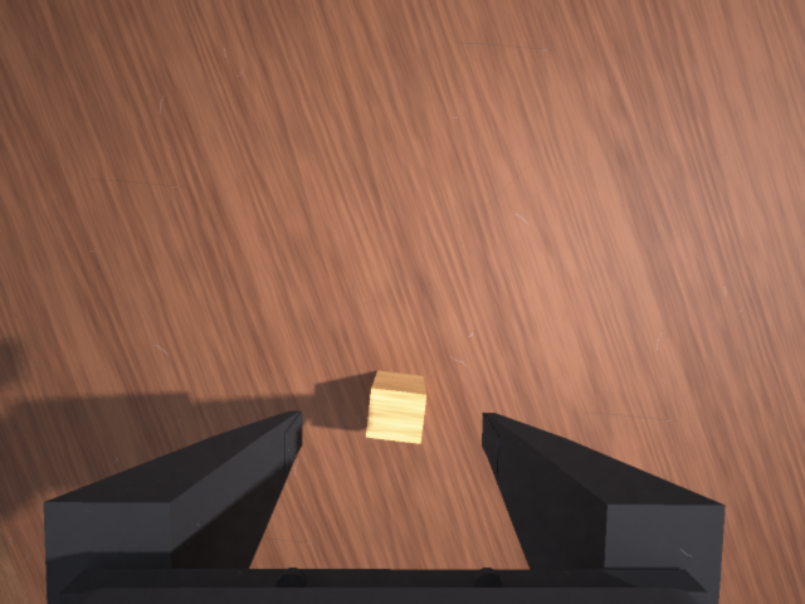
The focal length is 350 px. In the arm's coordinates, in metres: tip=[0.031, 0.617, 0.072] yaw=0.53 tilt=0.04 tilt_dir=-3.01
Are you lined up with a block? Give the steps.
Block: at (396, 407)
Where the gripper would land: (398, 371)
Offset right in the picture ≈ 0.000 m
Offset up in the picture ≈ -0.012 m
Picture right, in the arm's axes = (cos(yaw), sin(yaw)) = (cos(0.53), sin(0.53)) = (0.863, 0.506)
Picture up, in the arm's axes = (-sin(yaw), cos(yaw)) = (-0.506, 0.863)
Move = offset right × picture right + offset up × picture up = 0.000 × (0.863, 0.506) + (-0.012) × (-0.506, 0.863) = (0.006, -0.010) m
Target = tip + move = (0.031, 0.617) + (0.006, -0.010) = (0.037, 0.607) m
Distance to move = √(0.006² + (-0.010)²) = 0.012 m
Lined up (within 0.02 m)? 0.012 < 0.02, so yes
